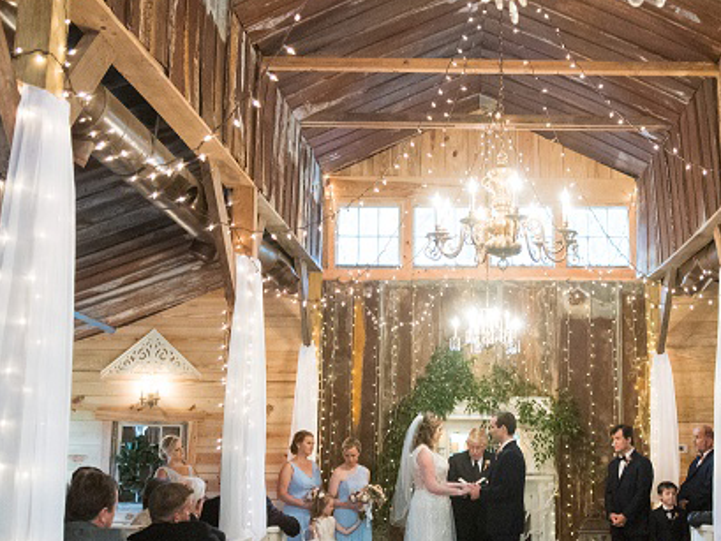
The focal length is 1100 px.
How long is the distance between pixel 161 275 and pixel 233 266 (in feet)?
14.7

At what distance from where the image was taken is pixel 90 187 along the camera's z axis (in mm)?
8402

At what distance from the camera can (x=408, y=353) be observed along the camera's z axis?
12481mm

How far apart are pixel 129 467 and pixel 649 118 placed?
728cm

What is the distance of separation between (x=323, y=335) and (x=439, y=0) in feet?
15.5

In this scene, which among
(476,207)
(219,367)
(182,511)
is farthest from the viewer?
(219,367)

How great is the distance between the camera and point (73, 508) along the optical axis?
5.01 metres

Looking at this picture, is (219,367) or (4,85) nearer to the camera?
(4,85)

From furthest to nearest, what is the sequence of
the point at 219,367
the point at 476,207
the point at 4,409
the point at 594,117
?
1. the point at 219,367
2. the point at 594,117
3. the point at 476,207
4. the point at 4,409

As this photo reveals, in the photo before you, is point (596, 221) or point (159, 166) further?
point (596, 221)

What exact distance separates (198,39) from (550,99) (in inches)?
221

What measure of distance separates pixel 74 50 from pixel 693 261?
22.0ft

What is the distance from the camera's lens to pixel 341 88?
1091cm

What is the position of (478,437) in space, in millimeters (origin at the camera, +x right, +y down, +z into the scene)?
(1051, 1471, 9673)

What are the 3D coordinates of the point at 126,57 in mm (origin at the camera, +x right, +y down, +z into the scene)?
(-1223, -1127, 5854)

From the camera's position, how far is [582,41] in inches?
375

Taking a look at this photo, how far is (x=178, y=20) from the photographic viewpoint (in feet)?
21.7

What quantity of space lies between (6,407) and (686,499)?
24.3ft

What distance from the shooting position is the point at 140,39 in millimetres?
5823

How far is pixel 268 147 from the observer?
31.8 ft

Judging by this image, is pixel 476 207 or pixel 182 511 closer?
pixel 182 511

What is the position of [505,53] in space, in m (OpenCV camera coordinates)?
(1.49, -2.23, 11.10)

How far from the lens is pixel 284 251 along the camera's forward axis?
1109 cm
